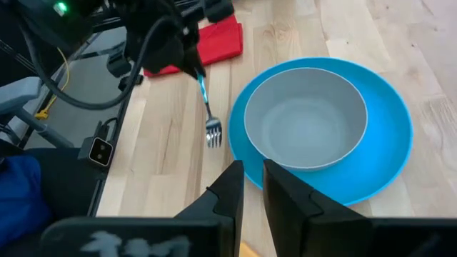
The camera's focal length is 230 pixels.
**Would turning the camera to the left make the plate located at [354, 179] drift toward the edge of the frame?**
yes

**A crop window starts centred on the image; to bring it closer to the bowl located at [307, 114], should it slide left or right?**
right

